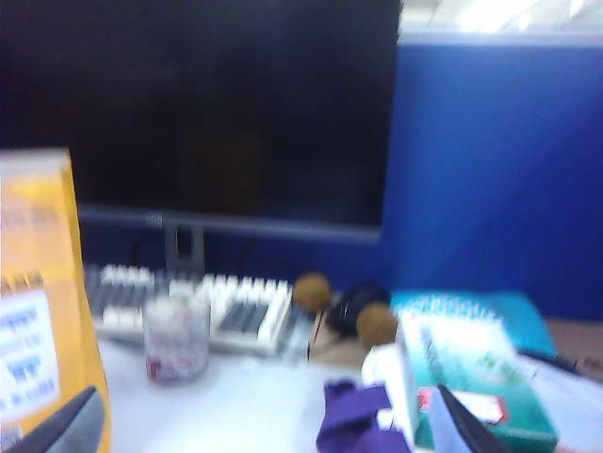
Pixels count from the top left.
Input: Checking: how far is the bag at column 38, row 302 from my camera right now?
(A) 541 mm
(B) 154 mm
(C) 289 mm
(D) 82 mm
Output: C
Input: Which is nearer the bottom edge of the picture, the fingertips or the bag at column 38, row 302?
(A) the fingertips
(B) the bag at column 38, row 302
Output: A
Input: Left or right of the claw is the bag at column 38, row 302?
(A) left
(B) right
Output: A
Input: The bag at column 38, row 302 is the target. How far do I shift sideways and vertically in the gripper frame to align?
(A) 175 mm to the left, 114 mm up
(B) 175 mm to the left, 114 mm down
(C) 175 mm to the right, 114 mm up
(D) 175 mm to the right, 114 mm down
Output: B
